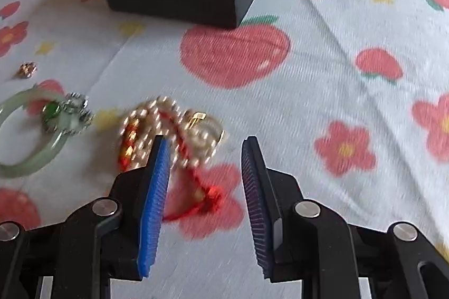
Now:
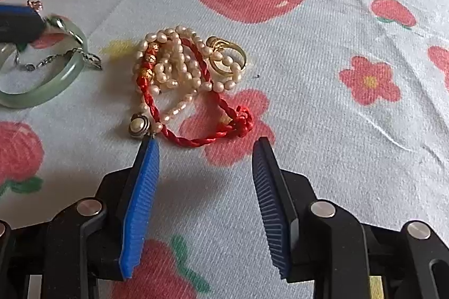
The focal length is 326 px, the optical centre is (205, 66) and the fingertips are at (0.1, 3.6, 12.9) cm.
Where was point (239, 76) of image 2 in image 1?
[214, 150]
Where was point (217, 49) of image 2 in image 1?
[193, 125]
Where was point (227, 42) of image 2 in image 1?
[203, 116]
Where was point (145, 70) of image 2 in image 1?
[126, 148]
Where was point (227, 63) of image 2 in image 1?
[202, 138]
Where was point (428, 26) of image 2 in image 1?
[416, 77]
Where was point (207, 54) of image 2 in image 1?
[184, 129]
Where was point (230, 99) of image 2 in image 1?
[205, 175]
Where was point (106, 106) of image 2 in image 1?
[93, 178]
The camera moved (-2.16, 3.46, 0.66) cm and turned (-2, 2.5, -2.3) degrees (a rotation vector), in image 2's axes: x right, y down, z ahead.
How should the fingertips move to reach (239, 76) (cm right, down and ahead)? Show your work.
In image 1: (214, 150)
Lens distortion: small
Corrected for the turn = (214, 150) rotated by (2, -2.5, 2.3) degrees = (197, 138)
Disparity in y = 138 − 76 = 62 px
Pixels from centre = 138 − 66 = 72 px
Depth = (focal length × move down − pixels from centre × move ahead) ÷ disparity = (326 × 3.46 − 72 × 0.66) ÷ 62 = (1127.96 − 47.52) ÷ 62 = 1080.44 ÷ 62 = 17.4 cm
Right of the camera = (x − centre x) × depth ÷ focal length = (239 − 205) × 17.4 ÷ 326 = 1.8 cm
Down from the camera = (y − centre y) × depth ÷ focal length = (76 − 66) × 17.4 ÷ 326 = 0.5 cm
Offset = (right, down, depth) − fingertips = (1.8, 0.5, 17.4) − (0.1, 3.6, 12.9) = (1.7, -3.1, 4.5) cm
Between the fingers? no
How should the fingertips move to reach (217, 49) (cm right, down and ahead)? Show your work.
In image 1: (193, 125)
Lens distortion: small
Corrected for the turn = (193, 125) rotated by (2, -2.5, 2.3) degrees = (177, 113)
Disparity in y = 113 − 49 = 64 px
Pixels from centre = 113 − 66 = 47 px
Depth = (focal length × move down − pixels from centre × move ahead) ÷ disparity = (326 × 3.46 − 47 × 0.66) ÷ 64 = (1127.96 − 31.02) ÷ 64 = 1096.94 ÷ 64 = 17.1 cm
Right of the camera = (x − centre x) × depth ÷ focal length = (217 − 205) × 17.1 ÷ 326 = 0.6 cm
Down from the camera = (y − centre y) × depth ÷ focal length = (49 − 66) × 17.1 ÷ 326 = -0.9 cm
Offset = (right, down, depth) − fingertips = (0.6, -0.9, 17.1) − (0.1, 3.6, 12.9) = (0.5, -4.5, 4.2) cm
Between the fingers? no
